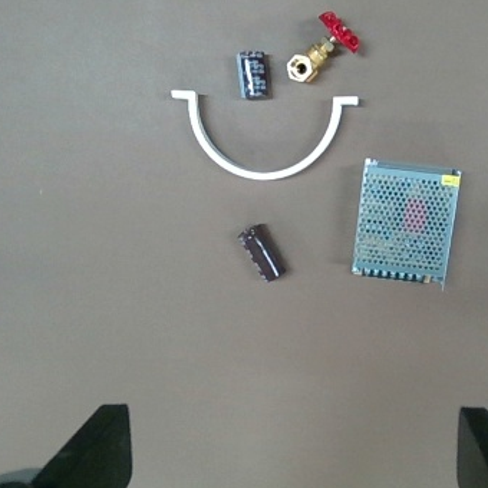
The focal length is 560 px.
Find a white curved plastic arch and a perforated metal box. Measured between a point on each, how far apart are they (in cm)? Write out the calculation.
White curved plastic arch: at (188, 95), depth: about 58.7 cm
Perforated metal box: at (408, 200), depth: about 58.3 cm
Offset across the image: about 25.6 cm
Depth offset = 58.7 - 58.3 = 0.4 cm
Distance = sqrt(offset across the image^2 + depth offset^2) = sqrt(25.6^2 + 0.4^2) = 25.6 cm
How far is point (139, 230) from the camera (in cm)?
64.0
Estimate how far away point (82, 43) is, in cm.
60.6
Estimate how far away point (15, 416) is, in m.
0.69
